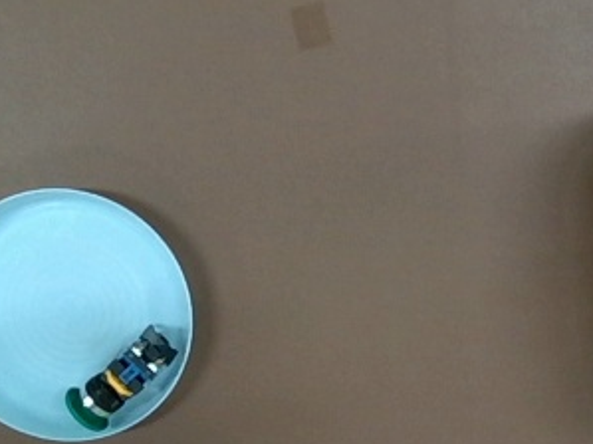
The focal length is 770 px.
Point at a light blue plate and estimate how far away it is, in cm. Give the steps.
Location: (54, 276)
Edges: (62, 189), (62, 441)
Size in the image = 441 - 189 = 252 px
Real size ≈ 18.4 cm
Distance = focal length · real size / size in the image = 770 · 18.4 / 252 = 56.2 cm
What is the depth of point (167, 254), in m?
0.54
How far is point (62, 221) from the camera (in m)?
0.55
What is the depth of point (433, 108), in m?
0.55
